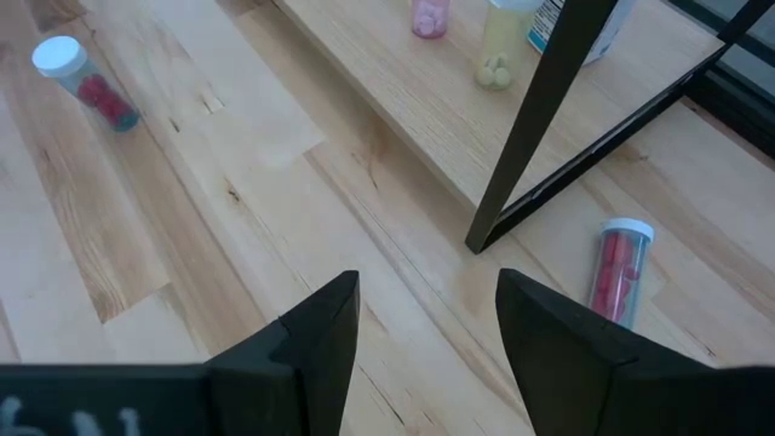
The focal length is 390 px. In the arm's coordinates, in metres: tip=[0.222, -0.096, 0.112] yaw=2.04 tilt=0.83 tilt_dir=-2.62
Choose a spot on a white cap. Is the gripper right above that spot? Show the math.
White cap: pixel (61, 56)
Where the gripper would land: (424, 352)
Gap right in the image ≈ -0.209 m
Gap up in the image ≈ 0.155 m
Image right, in the arm's axes = (cos(yaw), sin(yaw)) = (cos(2.04), sin(2.04)) = (-0.452, 0.892)
Image up, in the arm's axes = (-sin(yaw), cos(yaw)) = (-0.892, -0.452)
Move = gap right · image right + gap up · image up = -0.209 · (-0.452, 0.892) + 0.155 · (-0.892, -0.452) = (-0.044, -0.256) m
Target = tip + move = (0.222, -0.096) + (-0.044, -0.256) = (0.178, -0.352) m
Length of the move = √((-0.044)² + (-0.256)²) = 0.260 m
Lined up (within 0.02 m)? 0.260 ≥ 0.02, so no
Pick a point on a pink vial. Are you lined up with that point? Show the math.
Pink vial: pixel (434, 26)
Where the gripper would land: (424, 352)
Gap right in the image ≈ 0.010 m
Gap up in the image ≈ 0.184 m
Image right, in the arm's axes = (cos(yaw), sin(yaw)) = (cos(2.04), sin(2.04)) = (-0.452, 0.892)
Image up, in the arm's axes = (-sin(yaw), cos(yaw)) = (-0.892, -0.452)
Move = gap right · image right + gap up · image up = 0.010 · (-0.452, 0.892) + 0.184 · (-0.892, -0.452) = (-0.169, -0.074) m
Target = tip + move = (0.222, -0.096) + (-0.169, -0.074) = (0.053, -0.170) m
Length of the move = √((-0.169)² + (-0.074)²) = 0.184 m
Lined up (within 0.02 m)? 0.184 ≥ 0.02, so no
